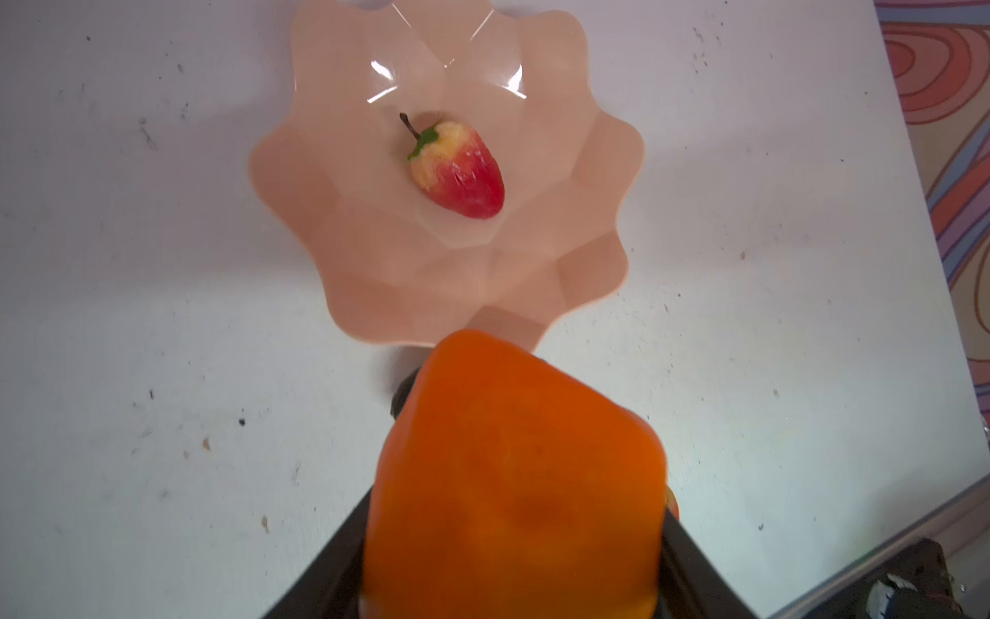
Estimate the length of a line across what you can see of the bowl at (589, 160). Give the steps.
True size ≈ 25.6 cm
Edge pixels: (248, 167), (636, 179)
Size in the image = √((636 - 248)² + (179 - 167)²) = 388 px
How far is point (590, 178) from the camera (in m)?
0.281
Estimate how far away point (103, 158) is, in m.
0.231
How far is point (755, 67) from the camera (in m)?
0.393
